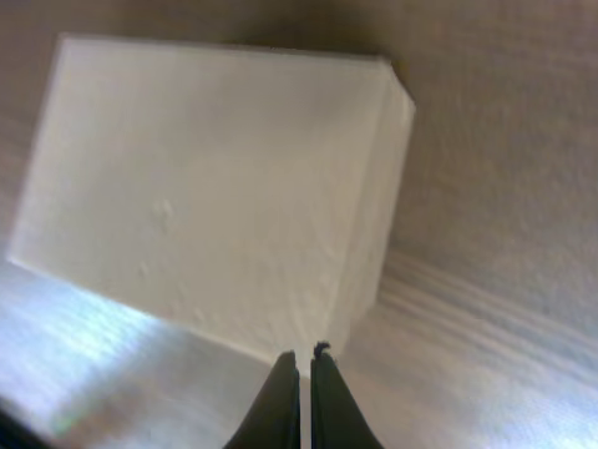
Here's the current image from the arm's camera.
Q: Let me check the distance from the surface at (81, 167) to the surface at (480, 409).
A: Approximately 29.4 cm.
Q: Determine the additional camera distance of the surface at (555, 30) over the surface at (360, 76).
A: Approximately 5.5 cm.
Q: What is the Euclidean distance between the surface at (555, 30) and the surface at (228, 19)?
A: Approximately 22.1 cm.
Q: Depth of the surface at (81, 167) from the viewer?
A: Approximately 23.8 cm.
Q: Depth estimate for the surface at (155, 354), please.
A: Approximately 37.1 cm.
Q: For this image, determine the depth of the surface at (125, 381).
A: Approximately 39.0 cm.
